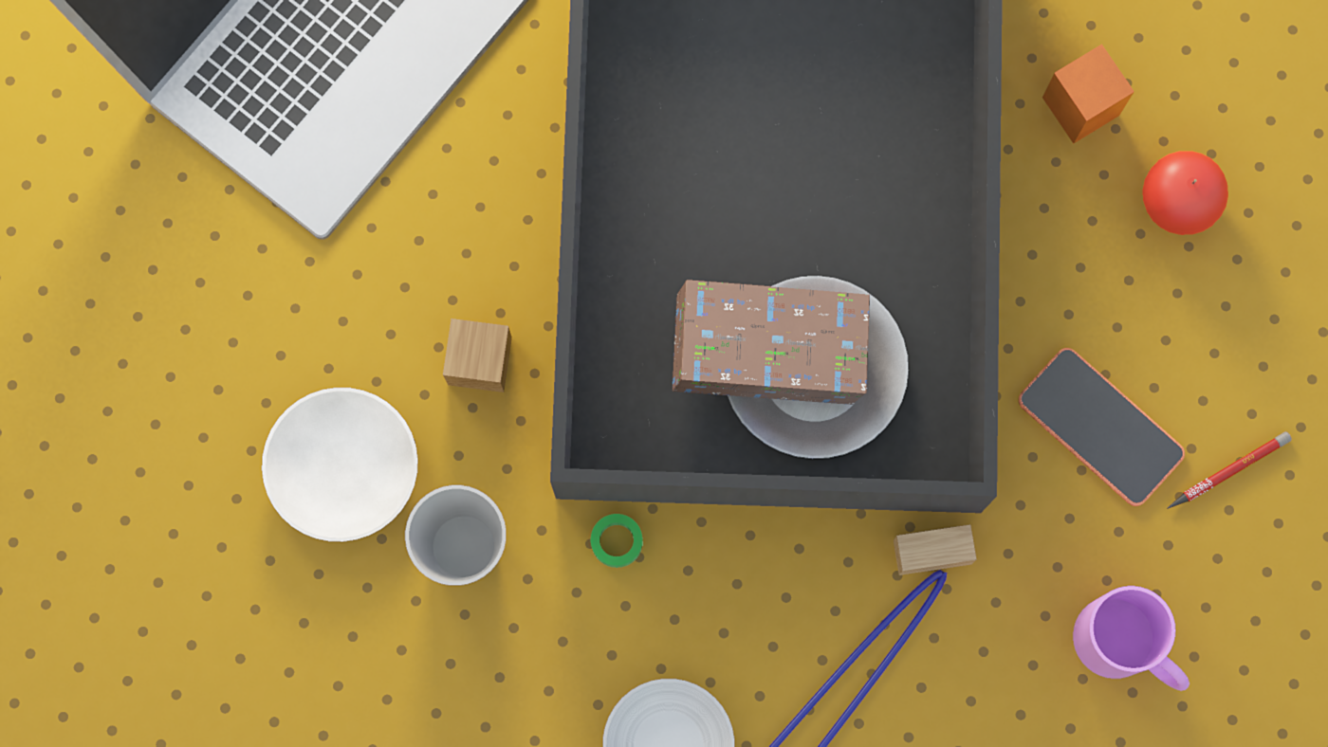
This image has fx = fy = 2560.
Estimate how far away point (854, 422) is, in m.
2.41
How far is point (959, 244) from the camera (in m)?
2.45
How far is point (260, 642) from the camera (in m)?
2.39
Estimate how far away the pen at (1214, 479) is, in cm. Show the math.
Physical size: about 13.5 cm
Edges: (1167, 508), (1289, 435)
Size in the image = sqrt((1289 - 1167)^2 + (508 - 435)^2) = 142 px
Depth = focal length * physical size / size in the image = 2560 * 13.5 / 142 = 243.4 cm
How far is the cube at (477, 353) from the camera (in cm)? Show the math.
Physical size: about 6.2 cm
Edges: (473, 388), (481, 322)
Size in the image = sqrt((481 - 473)^2 + (388 - 322)^2) = 66 px
Depth = focal length * physical size / size in the image = 2560 * 6.2 / 66 = 240.5 cm
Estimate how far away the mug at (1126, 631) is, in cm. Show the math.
Physical size: about 8.9 cm
Edges: (1074, 623), (1173, 640)
Size in the image = sqrt((1173 - 1074)^2 + (640 - 623)^2) = 100 px
Depth = focal length * physical size / size in the image = 2560 * 8.9 / 100 = 227.8 cm
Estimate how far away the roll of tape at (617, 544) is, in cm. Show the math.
Physical size: about 5.0 cm
Edges: (617, 514), (617, 567)
Size in the image = 567 - 514 = 53 px
Depth = focal length * physical size / size in the image = 2560 * 5.0 / 53 = 241.5 cm
